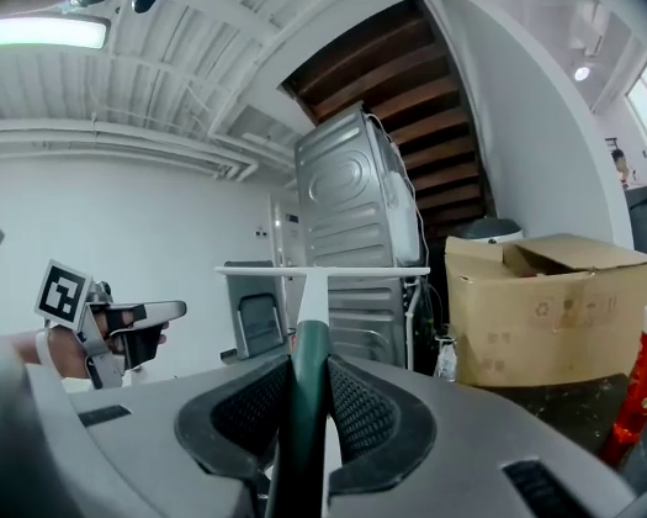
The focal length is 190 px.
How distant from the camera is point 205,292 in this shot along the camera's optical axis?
5.908ft

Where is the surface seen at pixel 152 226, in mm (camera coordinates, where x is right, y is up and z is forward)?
(-1724, 337, 1452)

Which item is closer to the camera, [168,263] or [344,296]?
[344,296]

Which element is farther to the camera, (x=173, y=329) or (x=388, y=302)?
(x=173, y=329)

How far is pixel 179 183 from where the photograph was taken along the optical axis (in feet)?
5.55

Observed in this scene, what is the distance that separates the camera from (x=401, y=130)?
4.734ft

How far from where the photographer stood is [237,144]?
1649mm

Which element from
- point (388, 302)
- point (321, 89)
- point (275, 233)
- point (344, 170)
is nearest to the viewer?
point (388, 302)

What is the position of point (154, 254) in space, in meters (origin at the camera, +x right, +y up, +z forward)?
(-1.669, 0.047, 1.451)

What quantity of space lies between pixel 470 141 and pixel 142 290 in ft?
10.98

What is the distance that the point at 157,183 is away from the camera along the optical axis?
1.50 metres

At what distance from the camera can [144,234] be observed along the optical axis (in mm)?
1390

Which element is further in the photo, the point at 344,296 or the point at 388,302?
the point at 344,296

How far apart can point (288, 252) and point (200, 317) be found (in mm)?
1507

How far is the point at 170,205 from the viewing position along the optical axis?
161.3cm

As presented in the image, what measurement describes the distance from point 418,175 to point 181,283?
274.4cm

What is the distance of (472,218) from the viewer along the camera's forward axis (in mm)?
1885

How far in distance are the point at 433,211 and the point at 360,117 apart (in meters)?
1.76

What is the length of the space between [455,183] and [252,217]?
98.84 inches

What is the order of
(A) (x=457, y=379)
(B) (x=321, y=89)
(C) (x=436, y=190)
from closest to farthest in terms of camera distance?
(A) (x=457, y=379) < (B) (x=321, y=89) < (C) (x=436, y=190)

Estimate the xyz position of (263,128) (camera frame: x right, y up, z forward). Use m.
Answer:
(-0.683, 1.511, 1.841)

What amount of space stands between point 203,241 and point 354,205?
5.956 ft

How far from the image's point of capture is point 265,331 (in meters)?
2.09
